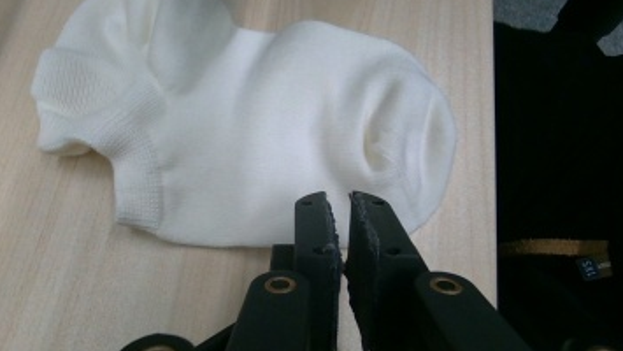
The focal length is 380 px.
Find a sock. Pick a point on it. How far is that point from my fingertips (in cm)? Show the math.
Where the fingertips would meet: pixel (337, 224), depth ≈ 11.4 cm
Sock: pixel (267, 137), depth ≈ 13.7 cm
Ahead = object depth - fingertip depth = 13.7 - 11.4 = 2.3 cm
Right of the fingertips ≈ -2.3 cm
Down from the fingertips ≈ -2.9 cm
Straight-line distance = √(ahead² + right² + down²) = √(2.3² + (-2.3)² + (-2.9)²) = 4.4 cm
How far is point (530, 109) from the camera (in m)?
0.264
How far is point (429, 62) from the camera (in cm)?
15.4
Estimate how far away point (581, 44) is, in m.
0.288
